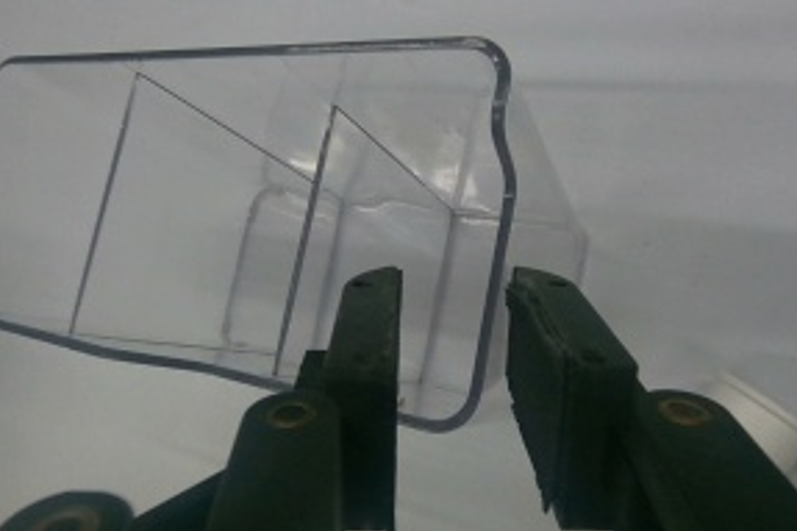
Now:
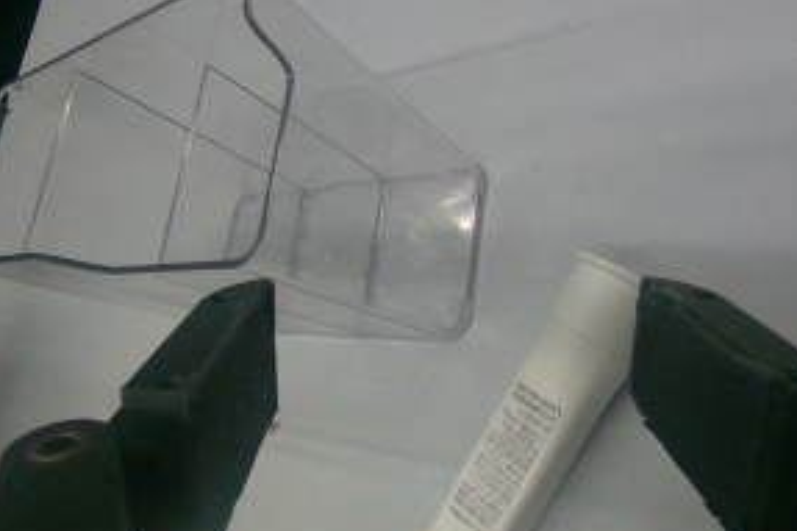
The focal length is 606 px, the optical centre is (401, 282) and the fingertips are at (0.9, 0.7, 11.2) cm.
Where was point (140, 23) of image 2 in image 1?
[278, 58]
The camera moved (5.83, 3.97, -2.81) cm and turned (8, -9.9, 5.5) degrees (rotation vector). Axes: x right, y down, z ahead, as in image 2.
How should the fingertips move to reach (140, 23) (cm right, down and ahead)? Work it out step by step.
Match in image 1: (278, 58)
Lens distortion: small
Corrected for the turn = (278, 58) rotated by (-8, 9.9, -5.5) degrees = (371, 161)
Parallax in x = 371 - 140 = 231 px
Pixels from centre = 371 - 401 = -30 px
Depth = (focal length * move right - pixels from centre * move ahead) / parallax = (606 * 5.83 - (-30) * (-2.81)) / 231 = (3532.98 - 84.3) / 231 = 3448.68 / 231 = 14.9 cm
Right of the camera = (x - centre x) * depth / focal length = (140 - 401) * 14.9 / 606 = -6.4 cm
Down from the camera = (y - centre y) * depth / focal length = (23 - 282) * 14.9 / 606 = -6.4 cm
Offset = (right, down, depth) - fingertips = (-6.4, -6.4, 14.9) - (0.9, 0.7, 11.2) = (-7.3, -7.1, 3.7) cm
Between the fingers? no
